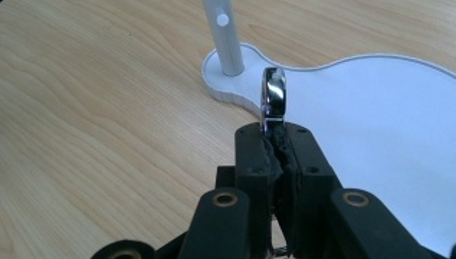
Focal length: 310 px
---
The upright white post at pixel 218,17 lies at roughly 8.8 inches from the camera.
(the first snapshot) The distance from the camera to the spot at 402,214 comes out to 7.9 inches.
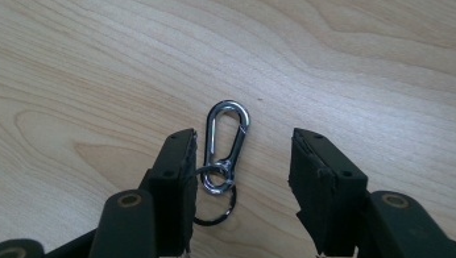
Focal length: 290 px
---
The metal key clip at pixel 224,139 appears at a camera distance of 6.1 inches.
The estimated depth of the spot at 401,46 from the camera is 6.2 inches.
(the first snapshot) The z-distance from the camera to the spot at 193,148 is 10.5 inches.
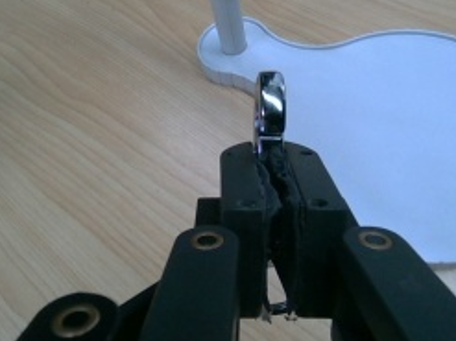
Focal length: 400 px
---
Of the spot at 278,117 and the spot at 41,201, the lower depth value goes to the spot at 278,117.
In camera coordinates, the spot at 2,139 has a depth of 12.7 inches.
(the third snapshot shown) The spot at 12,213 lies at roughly 11.5 inches from the camera.
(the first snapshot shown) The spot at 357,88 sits 9.9 inches from the camera.
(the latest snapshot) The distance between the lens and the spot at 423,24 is 11.9 inches.
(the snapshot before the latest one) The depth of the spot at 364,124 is 6.0 inches.
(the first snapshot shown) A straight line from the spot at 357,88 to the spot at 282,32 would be 4.0 inches long.
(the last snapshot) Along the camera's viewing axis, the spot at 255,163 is 4.2 inches out.
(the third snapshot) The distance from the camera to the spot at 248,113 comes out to 11.6 inches.
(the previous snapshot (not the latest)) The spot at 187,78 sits 6.4 inches from the camera.
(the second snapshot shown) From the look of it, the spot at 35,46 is 6.7 inches from the camera.
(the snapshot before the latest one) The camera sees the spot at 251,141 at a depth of 6.1 inches.
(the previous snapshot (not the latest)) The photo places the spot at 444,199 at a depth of 5.7 inches.
